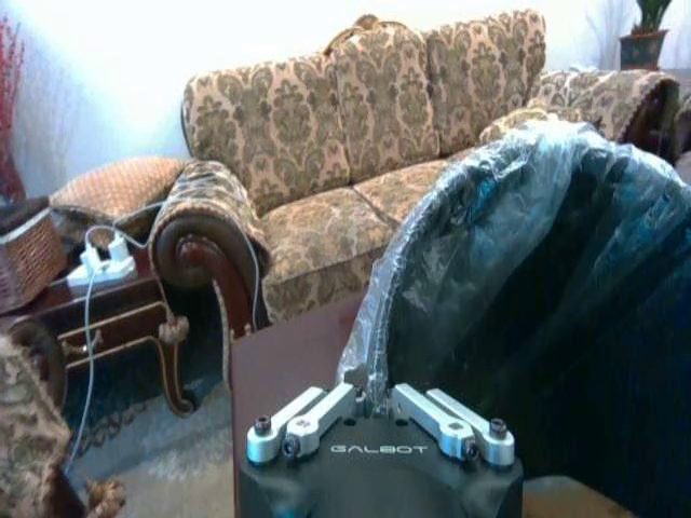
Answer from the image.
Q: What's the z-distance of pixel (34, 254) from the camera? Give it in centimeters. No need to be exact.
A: Its depth is about 125 cm.
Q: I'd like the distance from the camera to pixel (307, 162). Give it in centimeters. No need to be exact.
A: 180 cm or so.
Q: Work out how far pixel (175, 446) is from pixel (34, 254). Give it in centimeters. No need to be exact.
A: I'd say 73 cm.
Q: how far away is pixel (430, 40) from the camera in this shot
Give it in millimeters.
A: 1928 mm, roughly.
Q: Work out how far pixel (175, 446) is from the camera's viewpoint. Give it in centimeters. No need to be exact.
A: The depth is 139 cm.
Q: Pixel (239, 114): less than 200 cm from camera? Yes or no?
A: Yes
